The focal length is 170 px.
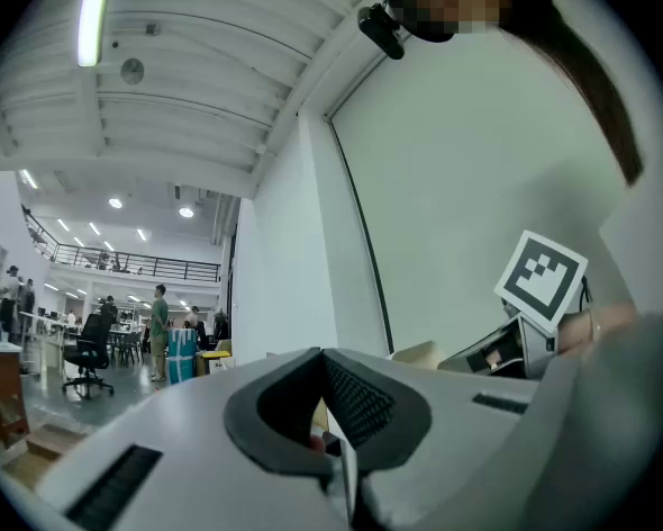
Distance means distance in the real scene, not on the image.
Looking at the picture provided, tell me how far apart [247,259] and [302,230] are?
117.6cm

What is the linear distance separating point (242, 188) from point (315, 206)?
1.650m

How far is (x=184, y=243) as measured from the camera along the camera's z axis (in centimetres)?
502.1

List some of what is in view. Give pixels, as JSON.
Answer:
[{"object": "soap dish", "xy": [418, 353]}]

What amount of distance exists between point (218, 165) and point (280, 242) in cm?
158.0

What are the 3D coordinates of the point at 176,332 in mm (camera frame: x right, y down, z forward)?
(-2258, 986, 1834)

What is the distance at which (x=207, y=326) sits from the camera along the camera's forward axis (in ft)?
14.277

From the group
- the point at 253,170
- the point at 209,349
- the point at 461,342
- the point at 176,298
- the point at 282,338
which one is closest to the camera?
the point at 461,342

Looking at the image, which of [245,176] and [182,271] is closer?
[245,176]

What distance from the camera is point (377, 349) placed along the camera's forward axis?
57.5 centimetres

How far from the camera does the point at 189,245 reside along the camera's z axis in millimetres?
5129

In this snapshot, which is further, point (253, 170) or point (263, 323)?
point (253, 170)

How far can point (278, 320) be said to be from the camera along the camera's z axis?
88.8 centimetres

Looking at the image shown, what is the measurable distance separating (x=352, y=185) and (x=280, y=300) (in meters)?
0.745

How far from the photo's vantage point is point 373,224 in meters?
0.739

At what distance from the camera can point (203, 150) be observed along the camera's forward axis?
137.9 cm

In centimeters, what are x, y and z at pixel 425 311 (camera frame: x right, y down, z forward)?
(31.4, 15.0, 51.9)

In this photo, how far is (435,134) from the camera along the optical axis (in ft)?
1.779
